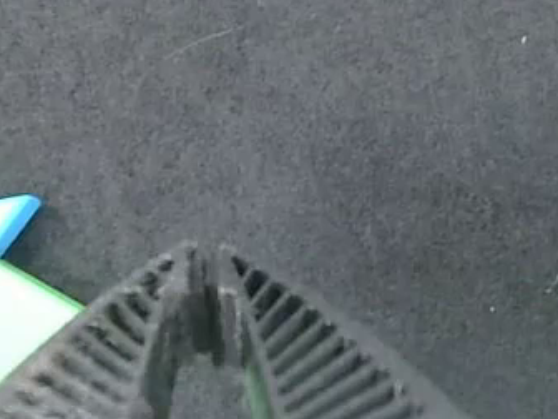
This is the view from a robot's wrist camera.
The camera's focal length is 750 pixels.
How far away from the viewer does pixel <332, 25> sit? Use cm.
About 17.5 cm
What's the depth of pixel <80, 52> in this frame? Use cm.
About 17.9 cm
How far do you reckon pixel <271, 363> is from pixel <160, 170>? Use cm.
About 8.3 cm
What depth would a depth sensor at the camera report for pixel <160, 170>? Use cm.
About 17.5 cm
For this photo, is pixel <399, 85> or pixel <271, 363> closer to the camera?
Pixel <271, 363>
What's the distance from my viewpoint to pixel <145, 253>? Use cm.
About 17.3 cm
Tell me the distance between the camera and pixel <477, 388>. Use cm.
About 16.4 cm
